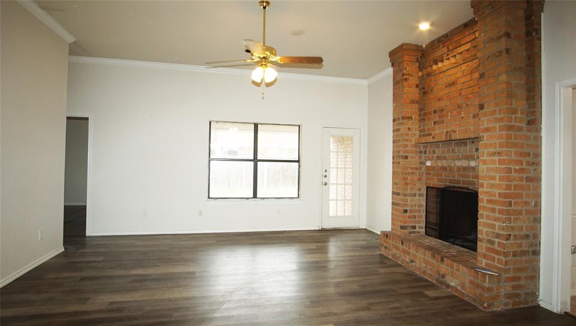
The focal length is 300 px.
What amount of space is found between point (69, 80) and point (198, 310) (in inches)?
177

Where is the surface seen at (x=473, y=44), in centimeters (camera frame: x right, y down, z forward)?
(208, -133, 339)

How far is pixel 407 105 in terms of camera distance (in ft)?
13.8

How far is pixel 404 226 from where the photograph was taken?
4172 millimetres

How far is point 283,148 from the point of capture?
226 inches

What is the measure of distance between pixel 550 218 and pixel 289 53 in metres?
3.72

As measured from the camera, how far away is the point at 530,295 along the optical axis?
2.78 m

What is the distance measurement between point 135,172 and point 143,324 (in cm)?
333

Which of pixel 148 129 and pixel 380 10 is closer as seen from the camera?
pixel 380 10

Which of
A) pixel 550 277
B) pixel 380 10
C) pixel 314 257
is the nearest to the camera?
pixel 550 277

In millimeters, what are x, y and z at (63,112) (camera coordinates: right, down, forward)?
(-3018, -682, 4078)

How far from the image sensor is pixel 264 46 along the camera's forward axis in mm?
2885

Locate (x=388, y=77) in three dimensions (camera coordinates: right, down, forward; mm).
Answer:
(1751, -1473, 5254)

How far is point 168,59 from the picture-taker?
16.4ft

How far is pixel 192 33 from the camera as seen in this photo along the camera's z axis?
3945mm

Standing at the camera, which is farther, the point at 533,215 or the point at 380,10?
the point at 380,10

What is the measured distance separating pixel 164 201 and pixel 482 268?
182 inches

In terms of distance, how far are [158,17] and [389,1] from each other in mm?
2588

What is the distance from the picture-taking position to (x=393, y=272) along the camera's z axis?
3.56 metres

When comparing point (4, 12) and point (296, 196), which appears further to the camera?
point (296, 196)

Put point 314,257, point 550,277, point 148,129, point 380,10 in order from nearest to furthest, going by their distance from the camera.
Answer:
point 550,277 → point 380,10 → point 314,257 → point 148,129

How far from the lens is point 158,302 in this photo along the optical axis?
2717mm

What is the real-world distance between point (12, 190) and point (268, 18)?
128 inches
